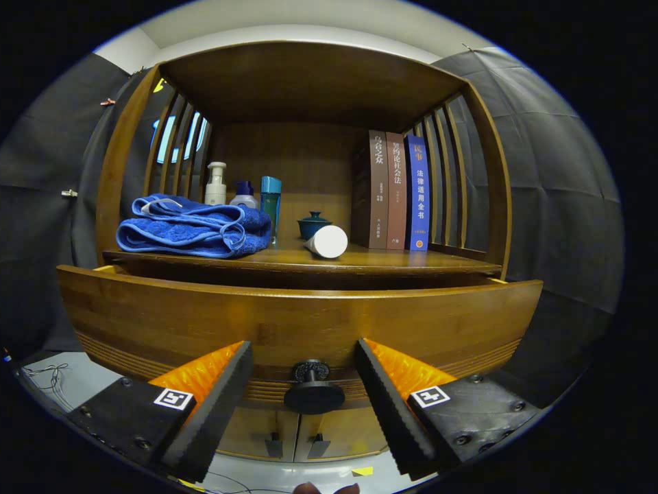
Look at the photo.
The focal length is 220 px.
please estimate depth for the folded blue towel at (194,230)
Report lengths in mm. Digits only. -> 202
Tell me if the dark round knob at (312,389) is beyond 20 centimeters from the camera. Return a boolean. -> false
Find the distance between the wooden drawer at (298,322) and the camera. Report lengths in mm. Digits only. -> 137
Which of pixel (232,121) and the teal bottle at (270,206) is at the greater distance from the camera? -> pixel (232,121)
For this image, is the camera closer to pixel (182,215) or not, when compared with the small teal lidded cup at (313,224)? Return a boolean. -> true
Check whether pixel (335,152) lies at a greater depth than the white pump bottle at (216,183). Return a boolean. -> true
